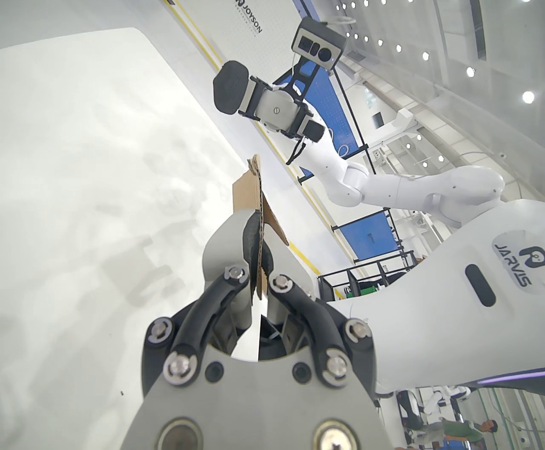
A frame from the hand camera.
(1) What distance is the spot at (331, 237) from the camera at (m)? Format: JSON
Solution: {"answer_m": 3.89}
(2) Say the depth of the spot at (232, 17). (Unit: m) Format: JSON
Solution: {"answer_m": 2.11}
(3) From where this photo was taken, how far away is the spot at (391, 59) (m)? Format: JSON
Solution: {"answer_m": 4.79}
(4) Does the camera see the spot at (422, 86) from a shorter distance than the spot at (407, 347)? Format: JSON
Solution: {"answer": false}
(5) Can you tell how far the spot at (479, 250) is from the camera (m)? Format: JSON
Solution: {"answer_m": 0.30}
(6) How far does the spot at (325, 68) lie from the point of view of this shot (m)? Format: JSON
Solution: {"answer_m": 0.28}
